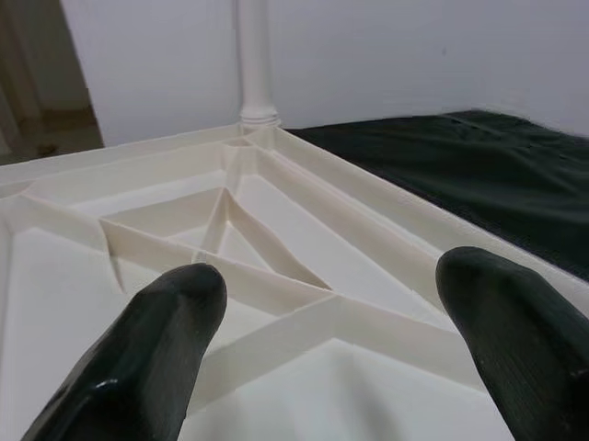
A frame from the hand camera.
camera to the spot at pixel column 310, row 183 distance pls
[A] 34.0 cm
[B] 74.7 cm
A

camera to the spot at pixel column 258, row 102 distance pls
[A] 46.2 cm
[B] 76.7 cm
A

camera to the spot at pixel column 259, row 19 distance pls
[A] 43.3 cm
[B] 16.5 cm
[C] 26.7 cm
A

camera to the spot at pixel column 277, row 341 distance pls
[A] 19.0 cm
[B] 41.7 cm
A

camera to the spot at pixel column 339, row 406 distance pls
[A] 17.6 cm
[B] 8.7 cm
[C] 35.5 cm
A

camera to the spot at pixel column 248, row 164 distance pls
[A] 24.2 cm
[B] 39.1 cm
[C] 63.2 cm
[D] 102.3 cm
B

